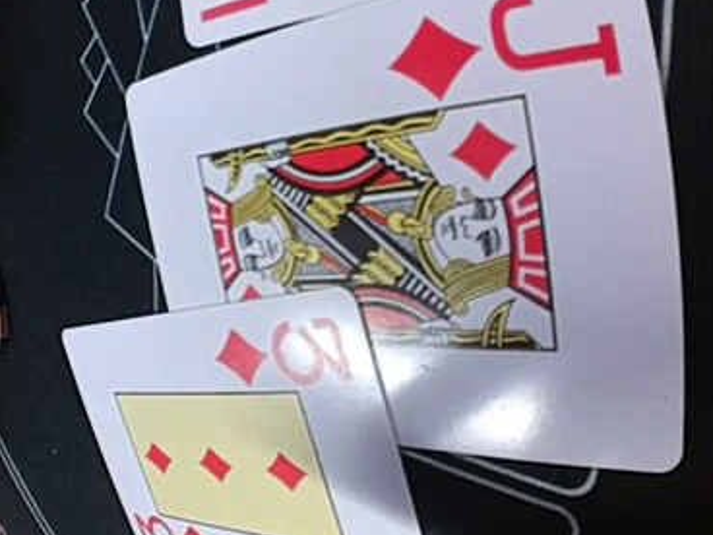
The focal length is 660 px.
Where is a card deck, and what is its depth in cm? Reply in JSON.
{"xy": [444, 150], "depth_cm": 8.1}
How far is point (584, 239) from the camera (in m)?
0.07
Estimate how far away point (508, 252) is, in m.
0.08
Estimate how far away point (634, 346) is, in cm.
7.2
